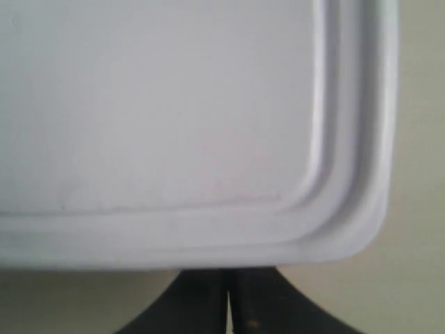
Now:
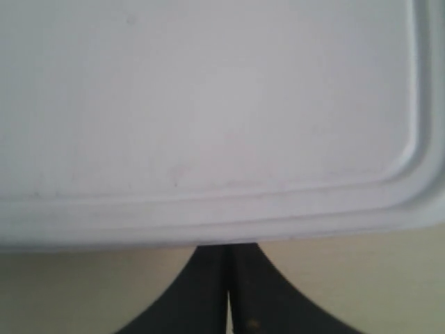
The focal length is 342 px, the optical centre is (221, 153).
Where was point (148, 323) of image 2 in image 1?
on the gripper
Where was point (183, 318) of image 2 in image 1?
on the gripper
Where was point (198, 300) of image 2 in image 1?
on the gripper
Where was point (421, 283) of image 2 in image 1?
out of view
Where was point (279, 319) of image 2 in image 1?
on the gripper
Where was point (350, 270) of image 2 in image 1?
out of view
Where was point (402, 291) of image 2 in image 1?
out of view
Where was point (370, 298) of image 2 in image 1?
out of view
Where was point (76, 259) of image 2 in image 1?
out of view
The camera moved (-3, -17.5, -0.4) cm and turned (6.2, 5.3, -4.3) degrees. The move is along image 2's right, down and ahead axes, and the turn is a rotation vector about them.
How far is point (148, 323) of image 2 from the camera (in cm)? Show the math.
Match in image 1: it moves with the camera, so can't triangulate
Depth by eye ≈ 6.4 cm
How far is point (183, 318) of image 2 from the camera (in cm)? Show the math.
Match in image 1: it moves with the camera, so can't triangulate
Depth by eye ≈ 6.5 cm
